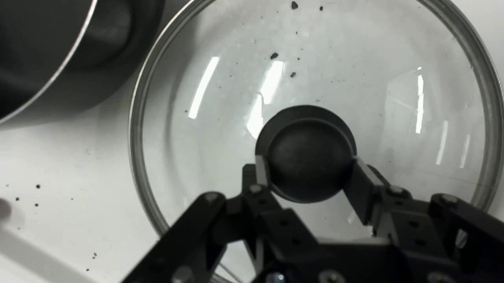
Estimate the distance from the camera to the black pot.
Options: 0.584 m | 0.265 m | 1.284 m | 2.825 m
0.265 m
